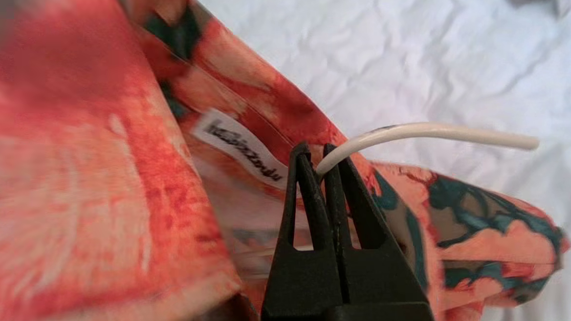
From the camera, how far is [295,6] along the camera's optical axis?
0.579m

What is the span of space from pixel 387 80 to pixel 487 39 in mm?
145

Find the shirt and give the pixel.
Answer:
[104, 193]

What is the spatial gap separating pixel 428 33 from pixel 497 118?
173 mm

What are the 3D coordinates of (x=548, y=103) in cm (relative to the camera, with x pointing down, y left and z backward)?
(-7.0, -32.1, -36.9)

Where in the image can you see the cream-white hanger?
(422, 131)

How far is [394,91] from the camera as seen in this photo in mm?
456

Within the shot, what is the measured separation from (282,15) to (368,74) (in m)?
0.213

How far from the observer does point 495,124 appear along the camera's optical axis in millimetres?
382

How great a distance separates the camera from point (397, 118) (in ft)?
1.442

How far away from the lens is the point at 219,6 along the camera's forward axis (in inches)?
25.48

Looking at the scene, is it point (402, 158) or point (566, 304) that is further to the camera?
point (402, 158)

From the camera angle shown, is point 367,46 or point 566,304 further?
point 367,46

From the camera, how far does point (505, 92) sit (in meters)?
0.392

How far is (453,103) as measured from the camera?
414 millimetres

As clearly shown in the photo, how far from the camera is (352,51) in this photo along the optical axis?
1.649ft

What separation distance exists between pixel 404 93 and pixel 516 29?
0.173 metres

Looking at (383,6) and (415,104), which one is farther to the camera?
(383,6)

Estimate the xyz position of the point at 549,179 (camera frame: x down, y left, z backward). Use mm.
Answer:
(21, -297, -339)
